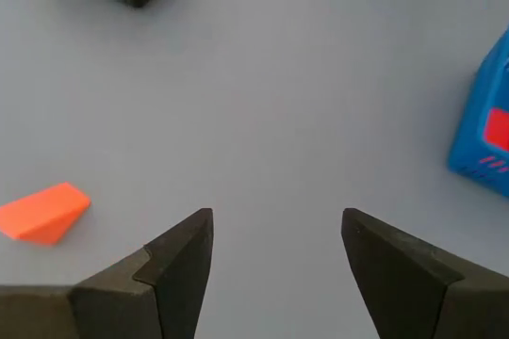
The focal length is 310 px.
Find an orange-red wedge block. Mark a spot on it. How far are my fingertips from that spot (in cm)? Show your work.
Where the fingertips would meet: at (277, 225), depth ≈ 11.0 cm
Orange-red wedge block: at (39, 213), depth ≈ 20.4 cm
Ahead = object depth - fingertip depth = 20.4 - 11.0 = 9.4 cm
Right of the fingertips ≈ -15.2 cm
Down from the fingertips ≈ 0.9 cm
Straight-line distance = sqrt(ahead^2 + right^2 + down^2) = sqrt(9.4^2 + (-15.2)^2 + 0.9^2) = 17.9 cm
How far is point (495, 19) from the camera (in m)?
0.34
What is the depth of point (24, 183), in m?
0.24
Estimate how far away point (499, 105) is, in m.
0.28
